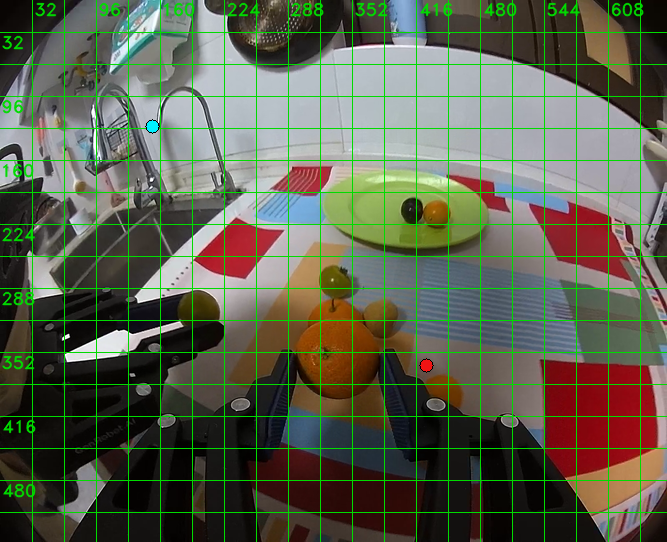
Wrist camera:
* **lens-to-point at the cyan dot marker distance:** 480 mm
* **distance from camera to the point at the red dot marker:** 172 mm
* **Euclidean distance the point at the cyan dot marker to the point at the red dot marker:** 842 mm
